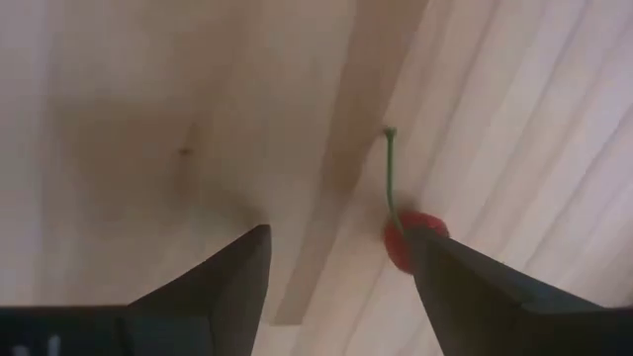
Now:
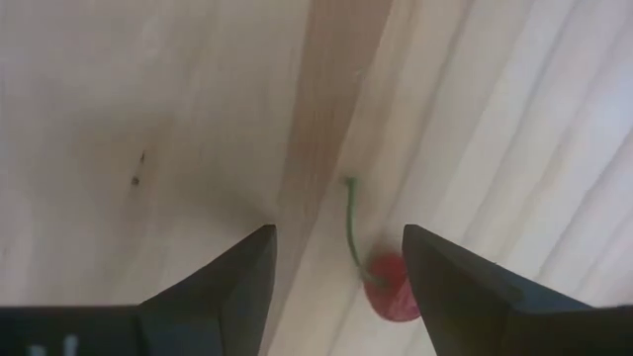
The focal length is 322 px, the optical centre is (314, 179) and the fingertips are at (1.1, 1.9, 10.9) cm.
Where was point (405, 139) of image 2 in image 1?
[443, 101]
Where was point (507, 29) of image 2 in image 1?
out of view
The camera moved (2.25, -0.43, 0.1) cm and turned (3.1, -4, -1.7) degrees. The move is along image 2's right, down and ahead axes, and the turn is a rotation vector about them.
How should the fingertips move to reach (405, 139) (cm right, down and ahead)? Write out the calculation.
Match in image 1: (443, 101)
Lens distortion: small
With the camera's turn undone = (443, 101) rotated by (-3.1, 4, 1.7) degrees = (470, 121)
Disparity in x = 470 - 405 = 65 px
Pixels from centre = 470 - 314 = 156 px
Depth = (focal length * move right - pixels from centre * move ahead) / disparity = (322 * 2.25 - 156 * 0.1) / 65 = (724.5 - 15.6) / 65 = 708.9 / 65 = 10.9 cm
Right of the camera = (x - centre x) * depth / focal length = (405 - 314) * 10.9 / 322 = 3.1 cm
Down from the camera = (y - centre y) * depth / focal length = (139 - 179) * 10.9 / 322 = -1.4 cm
From the fingertips = (right, down, depth) - fingertips = (3.1, -1.4, 10.9) - (1.1, 1.9, 10.9) = (2.0, -3.3, 0.0) cm
Between the fingers? no
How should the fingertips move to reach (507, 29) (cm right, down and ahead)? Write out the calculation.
Match in image 1: out of view, so can't triangulate
Depth by eye: about 10.5 cm
Right of the camera: about 6.4 cm
Down from the camera: about -5.0 cm
From the fingertips = (right, down, depth) - fingertips = (6.4, -5.0, 10.5) - (1.1, 1.9, 10.9) = (5.3, -6.9, -0.4) cm
Between the fingers? no
